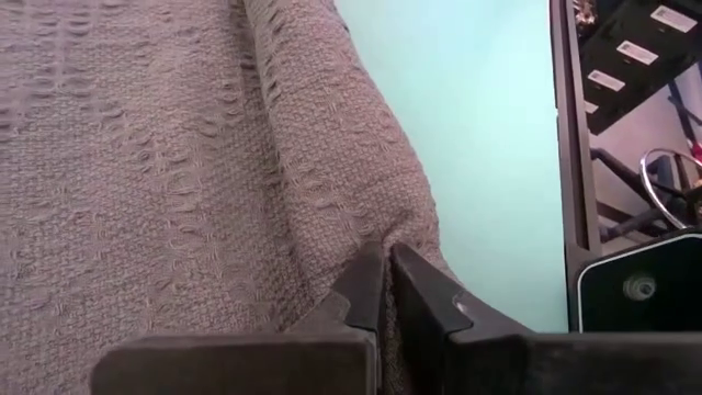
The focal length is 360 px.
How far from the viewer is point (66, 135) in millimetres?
124

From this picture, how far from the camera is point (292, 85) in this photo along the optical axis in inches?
4.64

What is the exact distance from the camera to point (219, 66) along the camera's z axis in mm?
147

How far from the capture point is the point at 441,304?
6.8cm

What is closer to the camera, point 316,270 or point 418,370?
point 418,370

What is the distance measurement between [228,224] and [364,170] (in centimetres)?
5.4

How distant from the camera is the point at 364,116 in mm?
111

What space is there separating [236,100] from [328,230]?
75 mm

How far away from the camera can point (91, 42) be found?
0.140 m

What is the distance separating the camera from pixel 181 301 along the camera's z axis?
0.367 ft

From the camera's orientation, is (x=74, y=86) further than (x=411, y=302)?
Yes

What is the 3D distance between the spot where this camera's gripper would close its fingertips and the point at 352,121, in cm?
4.5

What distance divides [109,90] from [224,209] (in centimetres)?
6.5

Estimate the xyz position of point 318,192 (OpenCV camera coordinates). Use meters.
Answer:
(-0.011, -0.002, 0.107)

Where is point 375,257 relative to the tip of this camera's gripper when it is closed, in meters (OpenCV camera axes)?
(-0.004, -0.004, -0.017)

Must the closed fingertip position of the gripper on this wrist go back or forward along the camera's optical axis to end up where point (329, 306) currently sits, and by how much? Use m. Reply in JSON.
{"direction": "back", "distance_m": 0.042}

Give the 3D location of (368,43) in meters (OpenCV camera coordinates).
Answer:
(0.006, -0.068, 0.152)

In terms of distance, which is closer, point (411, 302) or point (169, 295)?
point (411, 302)

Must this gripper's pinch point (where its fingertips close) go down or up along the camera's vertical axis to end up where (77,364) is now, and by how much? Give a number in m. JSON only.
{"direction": "down", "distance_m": 0.028}

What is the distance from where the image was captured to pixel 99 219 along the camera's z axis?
0.116 m

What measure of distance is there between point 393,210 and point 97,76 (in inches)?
4.93

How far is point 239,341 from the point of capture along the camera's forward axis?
0.115ft

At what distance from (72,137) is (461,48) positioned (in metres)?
0.162

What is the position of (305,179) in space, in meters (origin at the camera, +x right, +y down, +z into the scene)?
(-0.015, -0.007, 0.109)

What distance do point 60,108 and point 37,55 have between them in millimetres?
25
